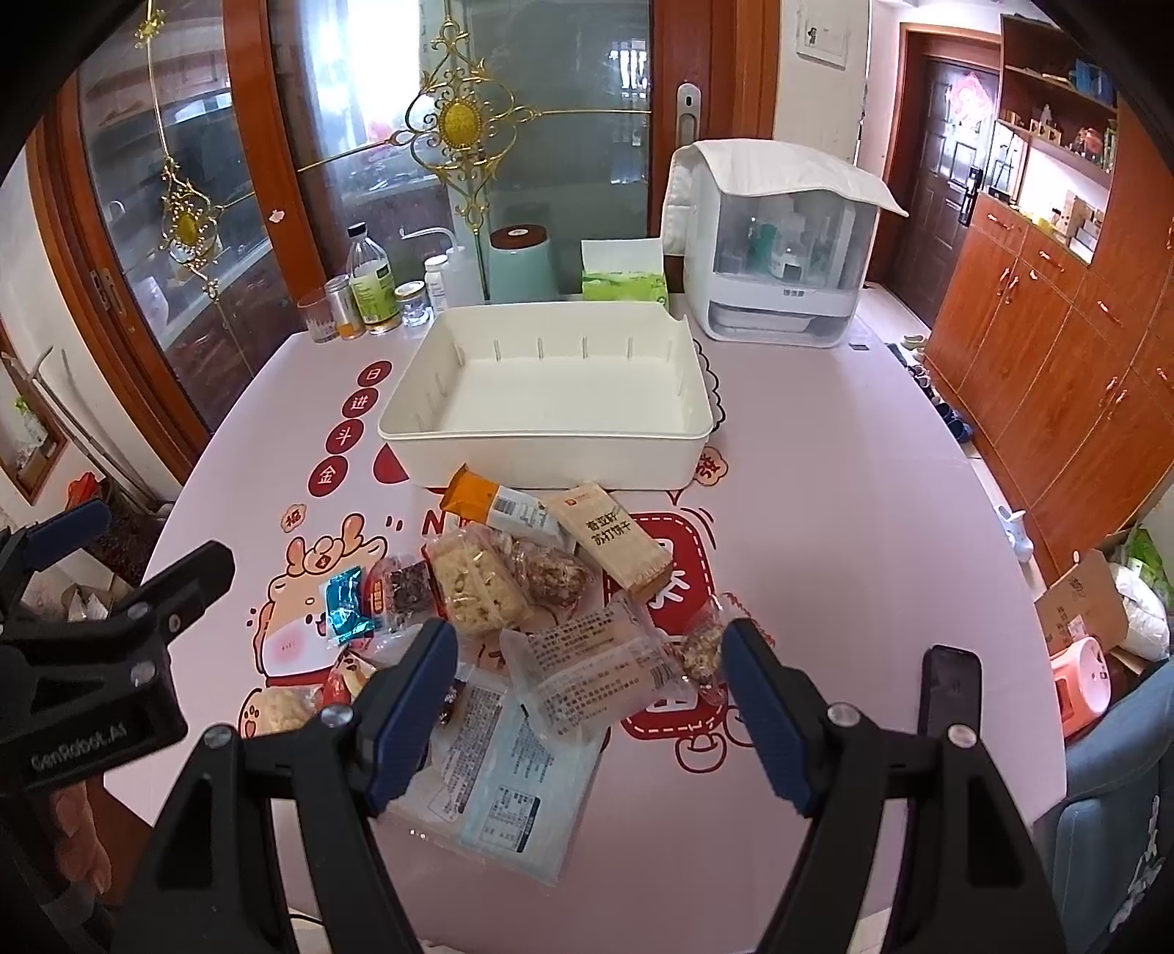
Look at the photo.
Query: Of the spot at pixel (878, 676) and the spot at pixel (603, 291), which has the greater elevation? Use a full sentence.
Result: The one that's higher is the spot at pixel (603, 291).
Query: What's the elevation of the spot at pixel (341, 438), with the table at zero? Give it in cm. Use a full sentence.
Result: Relative to the table, the height of the spot at pixel (341, 438) is 0.0 centimetres.
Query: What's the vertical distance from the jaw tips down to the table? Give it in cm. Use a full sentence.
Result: The fingertips are 22.3 centimetres off the table.
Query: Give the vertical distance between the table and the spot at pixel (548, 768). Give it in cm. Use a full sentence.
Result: The spot at pixel (548, 768) is 2.5 centimetres above the table.
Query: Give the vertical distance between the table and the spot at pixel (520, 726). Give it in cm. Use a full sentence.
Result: Relative to the table, the height of the spot at pixel (520, 726) is 3.0 centimetres.
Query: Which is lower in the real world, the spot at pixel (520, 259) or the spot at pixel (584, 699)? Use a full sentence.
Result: The one that's lower is the spot at pixel (584, 699).
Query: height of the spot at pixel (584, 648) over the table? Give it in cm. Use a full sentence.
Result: The spot at pixel (584, 648) is 4.9 centimetres above the table.
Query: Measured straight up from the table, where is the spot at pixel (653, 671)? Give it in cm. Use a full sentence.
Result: The spot at pixel (653, 671) is 4.1 centimetres above the table.
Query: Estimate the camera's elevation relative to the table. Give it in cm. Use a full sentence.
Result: The lens's height over the table is 34.8 centimetres.
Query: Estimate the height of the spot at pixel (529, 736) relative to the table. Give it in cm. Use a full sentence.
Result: The spot at pixel (529, 736) is 2.8 centimetres above the table.
